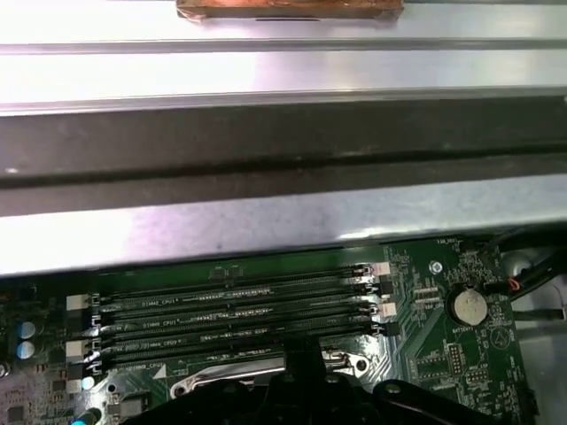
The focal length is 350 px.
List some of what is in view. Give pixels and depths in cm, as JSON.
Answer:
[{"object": "case wall", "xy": [284, 133], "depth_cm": 4.4}]

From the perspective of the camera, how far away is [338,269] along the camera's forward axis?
19.3cm

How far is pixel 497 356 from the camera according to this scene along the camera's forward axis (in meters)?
0.198

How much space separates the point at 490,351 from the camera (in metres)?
0.198

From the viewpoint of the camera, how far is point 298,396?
0.323 feet

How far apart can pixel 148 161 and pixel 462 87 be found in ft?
0.869

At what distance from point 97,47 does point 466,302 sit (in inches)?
10.65

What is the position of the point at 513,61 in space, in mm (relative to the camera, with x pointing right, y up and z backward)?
(170, 114, -255)

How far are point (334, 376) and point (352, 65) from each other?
20.4 cm

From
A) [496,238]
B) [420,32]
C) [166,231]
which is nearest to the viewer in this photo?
[166,231]

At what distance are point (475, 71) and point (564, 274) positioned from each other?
0.153 meters

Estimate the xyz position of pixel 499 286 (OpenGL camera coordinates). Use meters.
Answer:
(0.125, -0.040, -0.200)

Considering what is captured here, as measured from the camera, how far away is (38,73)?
213 millimetres

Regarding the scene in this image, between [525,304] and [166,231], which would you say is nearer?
[166,231]

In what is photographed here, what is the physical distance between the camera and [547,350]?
21.8cm

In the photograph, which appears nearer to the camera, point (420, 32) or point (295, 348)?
point (295, 348)

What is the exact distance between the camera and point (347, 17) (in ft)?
0.810

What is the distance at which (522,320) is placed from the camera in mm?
219
